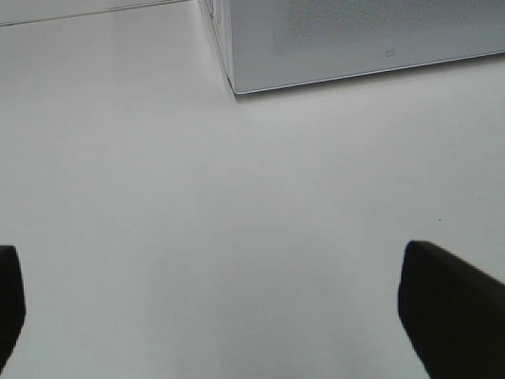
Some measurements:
distance left right from fingers to the microwave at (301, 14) (inches)? Tell me briefly.

3.5 inches to the right, approximately.

If we only count the gripper's forward direction, how far is the microwave from the fingertips (inches)? Tell me briefly.

About 14.1 inches along the axis.

I'm the arm. In my wrist camera, how far is the microwave above or below where I'm pointing (inches)? Answer in a sentence.

I'd say 1.5 inches up.

